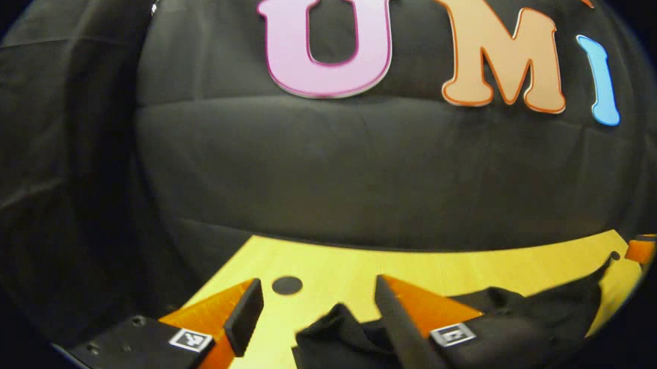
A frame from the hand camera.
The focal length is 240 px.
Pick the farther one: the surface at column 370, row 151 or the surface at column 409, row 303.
In this photo, of the surface at column 370, row 151 and the surface at column 409, row 303, the more distant one is the surface at column 370, row 151.
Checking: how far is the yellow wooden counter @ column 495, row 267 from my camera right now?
The yellow wooden counter @ column 495, row 267 sits 35.8cm from the camera.
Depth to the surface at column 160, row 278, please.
From where the picture was taken, the surface at column 160, row 278 is about 58.6cm away.
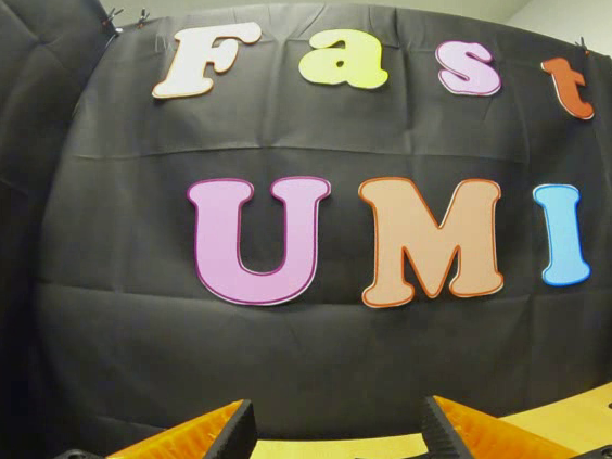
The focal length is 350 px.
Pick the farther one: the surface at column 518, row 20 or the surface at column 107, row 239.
In this photo, of the surface at column 518, row 20 and the surface at column 107, row 239, the more distant one is the surface at column 518, row 20.
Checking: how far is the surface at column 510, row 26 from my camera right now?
The surface at column 510, row 26 sits 79.7cm from the camera.
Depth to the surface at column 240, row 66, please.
From where the picture was taken, the surface at column 240, row 66 is about 79.0cm away.
